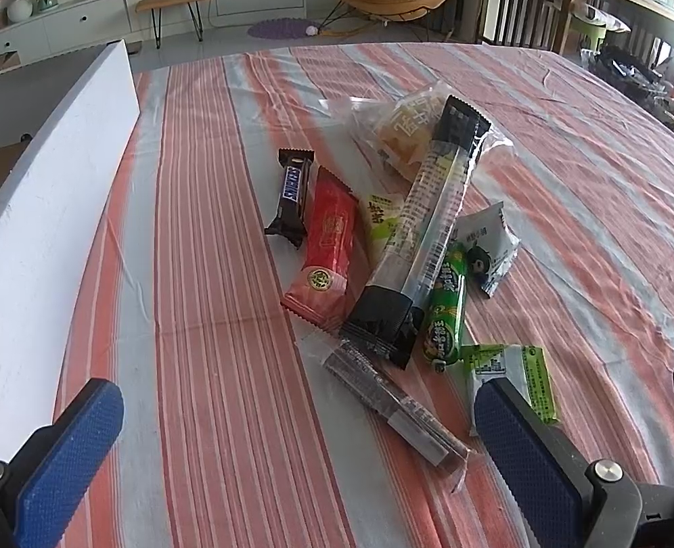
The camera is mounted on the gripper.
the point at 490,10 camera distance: 2.0 meters.
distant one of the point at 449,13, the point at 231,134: The point at 449,13.
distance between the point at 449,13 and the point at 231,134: 2.5 meters.
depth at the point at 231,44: 2.1 meters.
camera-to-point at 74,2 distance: 1.9 meters.
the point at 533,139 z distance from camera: 0.4 meters.
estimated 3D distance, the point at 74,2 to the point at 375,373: 3.0 meters.
